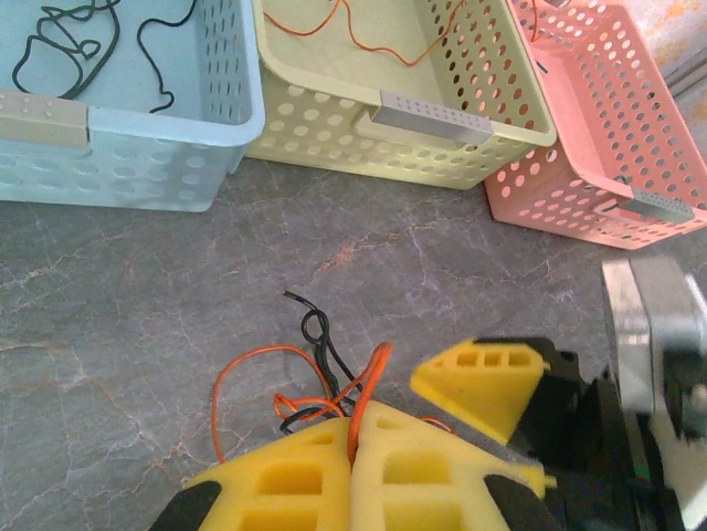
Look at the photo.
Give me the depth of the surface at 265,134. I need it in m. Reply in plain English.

Seen from the camera, the surface at 265,134 lies at a depth of 0.251 meters.

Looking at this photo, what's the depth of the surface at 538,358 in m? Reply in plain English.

The estimated depth of the surface at 538,358 from the camera is 0.202 meters.

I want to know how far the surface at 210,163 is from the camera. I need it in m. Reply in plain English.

The camera's distance to the surface at 210,163 comes out to 0.195 meters.

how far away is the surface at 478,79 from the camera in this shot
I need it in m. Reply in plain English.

The surface at 478,79 lies at roughly 0.357 meters from the camera.

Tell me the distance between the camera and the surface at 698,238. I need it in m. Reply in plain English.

In this image, the depth of the surface at 698,238 is roughly 0.524 meters.

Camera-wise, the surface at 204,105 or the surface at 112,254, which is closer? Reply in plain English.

The nearer to the camera, of the surface at 204,105 and the surface at 112,254, is the surface at 112,254.

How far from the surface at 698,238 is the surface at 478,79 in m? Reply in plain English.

The straight-line distance between the surface at 478,79 and the surface at 698,238 is 0.380 meters.

